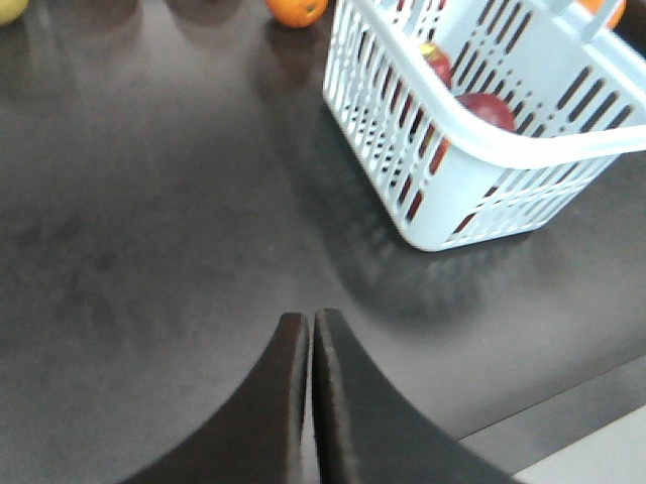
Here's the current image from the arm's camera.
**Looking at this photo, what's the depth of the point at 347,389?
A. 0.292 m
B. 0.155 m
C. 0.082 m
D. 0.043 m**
C. 0.082 m

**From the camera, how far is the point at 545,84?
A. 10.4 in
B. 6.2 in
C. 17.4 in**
C. 17.4 in

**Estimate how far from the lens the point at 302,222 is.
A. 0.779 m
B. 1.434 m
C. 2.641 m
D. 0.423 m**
D. 0.423 m

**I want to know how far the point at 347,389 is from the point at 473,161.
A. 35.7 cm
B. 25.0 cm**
B. 25.0 cm

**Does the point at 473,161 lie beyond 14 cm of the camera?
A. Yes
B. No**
A. Yes

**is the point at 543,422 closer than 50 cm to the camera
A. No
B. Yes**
B. Yes

